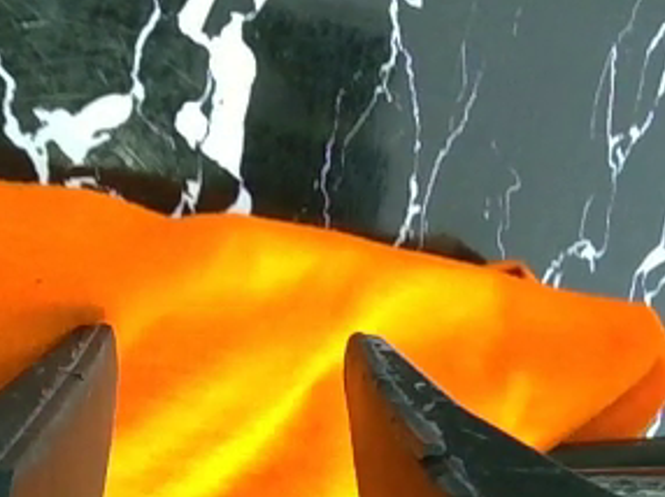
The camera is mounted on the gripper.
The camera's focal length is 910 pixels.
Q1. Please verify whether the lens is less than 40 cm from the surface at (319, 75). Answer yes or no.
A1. yes

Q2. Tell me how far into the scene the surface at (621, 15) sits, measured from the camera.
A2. 26.4 cm

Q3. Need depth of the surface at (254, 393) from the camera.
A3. 16.8 cm

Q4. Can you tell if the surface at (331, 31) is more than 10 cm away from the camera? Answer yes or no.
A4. yes

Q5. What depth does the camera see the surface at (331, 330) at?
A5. 18.1 cm

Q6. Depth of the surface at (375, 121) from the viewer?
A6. 21.0 cm

